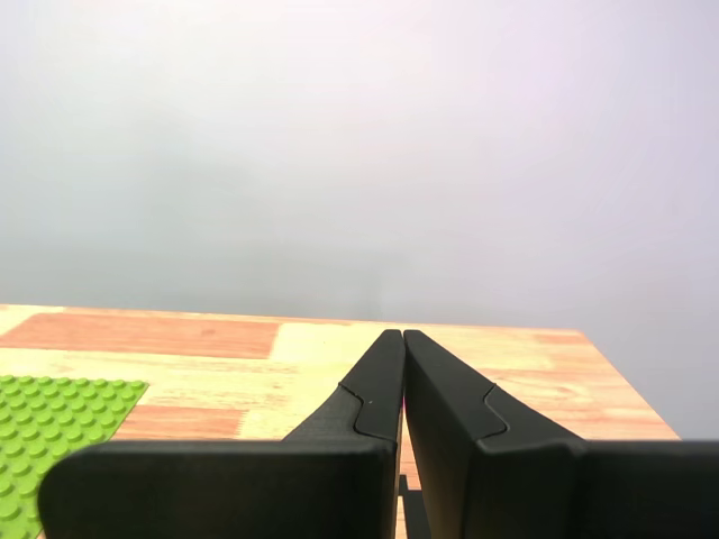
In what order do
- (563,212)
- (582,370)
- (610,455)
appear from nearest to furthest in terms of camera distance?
(610,455)
(582,370)
(563,212)

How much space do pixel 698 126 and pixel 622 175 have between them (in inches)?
6.80

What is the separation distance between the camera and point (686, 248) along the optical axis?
1.020 meters

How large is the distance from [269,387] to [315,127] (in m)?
0.659

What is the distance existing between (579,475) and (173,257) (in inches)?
43.25

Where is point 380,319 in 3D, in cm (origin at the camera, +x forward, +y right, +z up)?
(108.4, 3.2, -12.2)

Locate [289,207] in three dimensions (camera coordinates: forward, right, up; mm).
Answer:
(986, -173, 138)

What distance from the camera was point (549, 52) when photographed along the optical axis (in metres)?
0.874

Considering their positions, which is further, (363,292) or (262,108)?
(363,292)

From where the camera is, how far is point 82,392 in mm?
384

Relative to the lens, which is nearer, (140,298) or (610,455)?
(610,455)

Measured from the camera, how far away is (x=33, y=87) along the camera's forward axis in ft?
2.956

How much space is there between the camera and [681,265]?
103.5cm

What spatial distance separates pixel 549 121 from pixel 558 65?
10.8 cm

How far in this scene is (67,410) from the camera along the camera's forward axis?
36.2cm

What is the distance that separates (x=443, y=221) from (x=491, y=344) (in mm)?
530

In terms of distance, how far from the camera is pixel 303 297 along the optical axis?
1.063m

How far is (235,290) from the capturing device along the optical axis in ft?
3.468

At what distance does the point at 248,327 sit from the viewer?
0.509 metres

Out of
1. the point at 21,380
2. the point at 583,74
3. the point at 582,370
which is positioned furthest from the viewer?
the point at 583,74

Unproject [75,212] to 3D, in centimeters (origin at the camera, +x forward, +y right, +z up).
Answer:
(99.1, -65.7, 12.8)

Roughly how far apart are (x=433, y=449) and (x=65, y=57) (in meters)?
1.112

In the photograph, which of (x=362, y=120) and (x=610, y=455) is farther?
(x=362, y=120)
